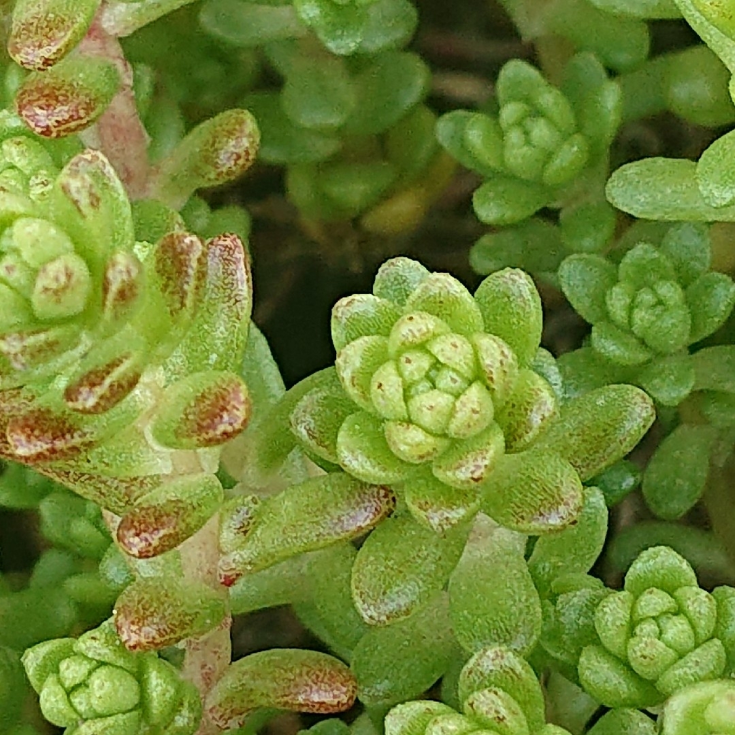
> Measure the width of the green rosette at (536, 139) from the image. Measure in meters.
0.010 metres.
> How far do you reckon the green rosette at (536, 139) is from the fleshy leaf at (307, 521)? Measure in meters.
0.029 metres.
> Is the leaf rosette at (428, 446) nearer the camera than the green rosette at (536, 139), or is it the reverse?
The leaf rosette.
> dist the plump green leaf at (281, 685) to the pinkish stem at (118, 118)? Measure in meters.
0.031 metres.
